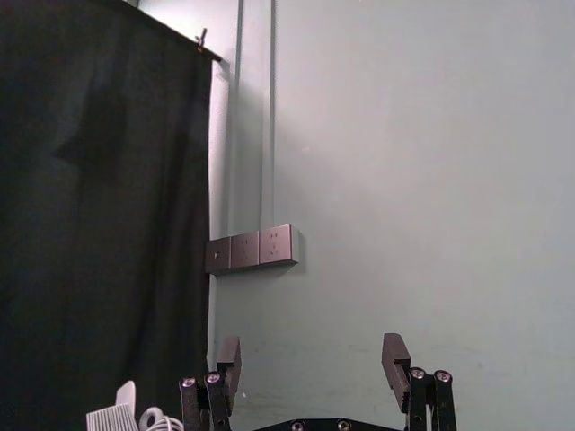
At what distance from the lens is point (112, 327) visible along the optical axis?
2.540ft

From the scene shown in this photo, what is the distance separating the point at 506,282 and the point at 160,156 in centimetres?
85.0

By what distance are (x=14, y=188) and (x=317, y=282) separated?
66.1 cm

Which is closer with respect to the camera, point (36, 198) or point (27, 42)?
point (36, 198)

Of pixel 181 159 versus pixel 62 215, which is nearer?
pixel 62 215

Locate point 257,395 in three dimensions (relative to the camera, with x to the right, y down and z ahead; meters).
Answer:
(-0.066, 0.406, 0.796)

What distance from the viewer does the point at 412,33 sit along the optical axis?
0.839 meters

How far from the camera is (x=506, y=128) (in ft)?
2.231

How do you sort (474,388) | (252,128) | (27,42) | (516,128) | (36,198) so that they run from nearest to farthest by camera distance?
(474,388) < (516,128) < (36,198) < (27,42) < (252,128)

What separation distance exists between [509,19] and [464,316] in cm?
61.5

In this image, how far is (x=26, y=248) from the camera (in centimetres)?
69.9

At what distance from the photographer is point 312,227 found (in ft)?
2.780

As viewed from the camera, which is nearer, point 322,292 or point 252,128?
point 322,292

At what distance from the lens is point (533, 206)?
0.626m

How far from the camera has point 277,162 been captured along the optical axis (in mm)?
959

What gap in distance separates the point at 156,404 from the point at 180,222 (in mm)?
434

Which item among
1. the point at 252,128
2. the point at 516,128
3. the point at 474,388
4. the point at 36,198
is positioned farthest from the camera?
the point at 252,128

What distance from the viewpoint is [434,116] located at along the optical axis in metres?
0.761

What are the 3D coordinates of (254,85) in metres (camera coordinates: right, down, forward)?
(-0.098, -0.401, 1.082)

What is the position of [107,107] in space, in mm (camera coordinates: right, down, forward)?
(-456, -278, 894)

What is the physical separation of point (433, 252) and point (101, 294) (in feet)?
2.325

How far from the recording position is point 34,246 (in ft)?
2.329

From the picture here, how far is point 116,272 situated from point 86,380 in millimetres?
227
